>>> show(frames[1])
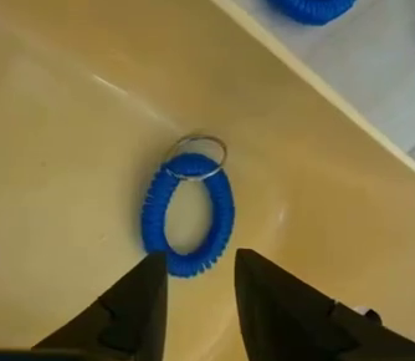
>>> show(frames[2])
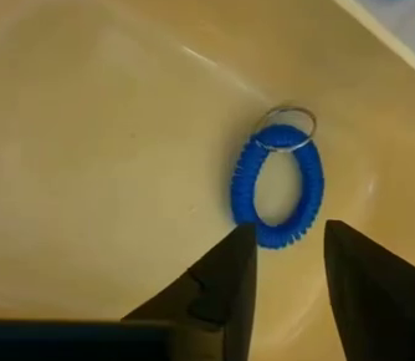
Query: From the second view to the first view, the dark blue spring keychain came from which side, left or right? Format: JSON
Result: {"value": "right"}
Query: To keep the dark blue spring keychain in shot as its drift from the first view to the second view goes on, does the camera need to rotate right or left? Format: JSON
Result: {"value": "right"}
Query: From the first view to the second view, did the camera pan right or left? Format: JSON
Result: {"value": "left"}
